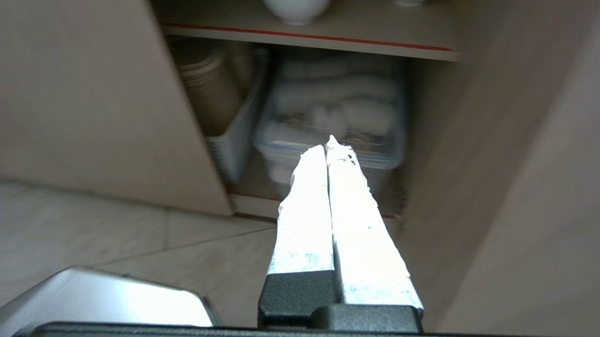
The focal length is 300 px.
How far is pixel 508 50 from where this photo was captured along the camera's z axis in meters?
0.29

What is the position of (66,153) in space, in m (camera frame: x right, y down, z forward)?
(-0.536, -0.037, 0.681)

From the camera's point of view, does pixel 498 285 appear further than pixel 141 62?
No

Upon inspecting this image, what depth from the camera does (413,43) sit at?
1.474 feet

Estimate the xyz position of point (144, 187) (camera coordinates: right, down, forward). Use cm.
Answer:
(-39.5, 4.6, 75.4)

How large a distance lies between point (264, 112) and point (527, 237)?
0.53m

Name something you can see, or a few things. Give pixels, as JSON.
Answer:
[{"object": "clear plastic bin", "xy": [333, 116]}]

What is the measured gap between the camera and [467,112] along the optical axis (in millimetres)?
372

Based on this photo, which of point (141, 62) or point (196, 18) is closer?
point (141, 62)

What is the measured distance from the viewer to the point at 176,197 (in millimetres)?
764

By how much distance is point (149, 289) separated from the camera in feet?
1.63

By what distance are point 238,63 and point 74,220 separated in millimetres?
650

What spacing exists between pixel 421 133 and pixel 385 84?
212 millimetres

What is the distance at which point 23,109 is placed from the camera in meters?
0.56

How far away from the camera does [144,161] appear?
0.64 meters

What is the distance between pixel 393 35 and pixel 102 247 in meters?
0.86

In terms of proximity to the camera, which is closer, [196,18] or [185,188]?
[196,18]

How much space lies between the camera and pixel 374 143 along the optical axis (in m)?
0.68
